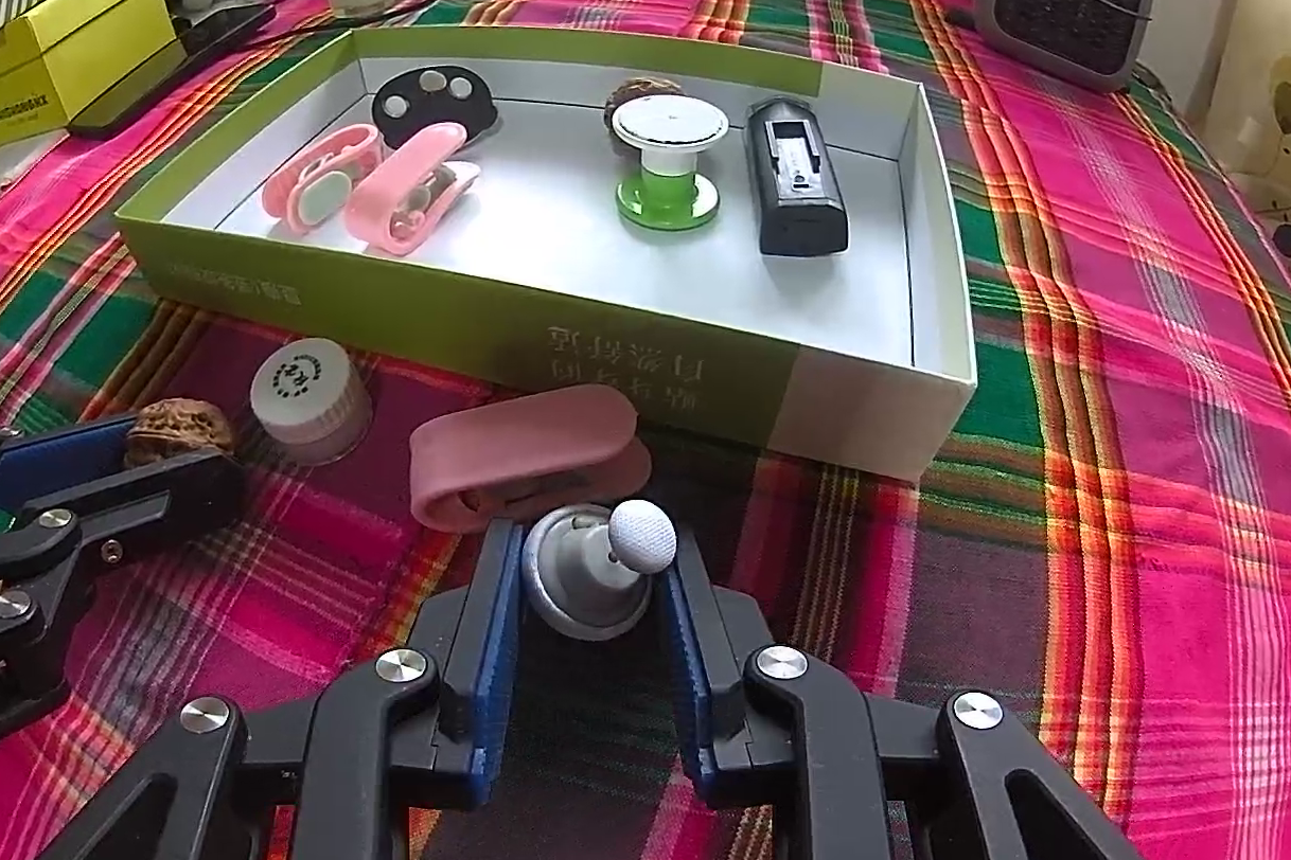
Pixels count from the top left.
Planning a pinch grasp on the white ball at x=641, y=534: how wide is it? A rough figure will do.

roughly 0.01m

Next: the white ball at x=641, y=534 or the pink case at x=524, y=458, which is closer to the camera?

the white ball

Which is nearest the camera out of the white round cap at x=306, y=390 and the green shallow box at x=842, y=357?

the green shallow box

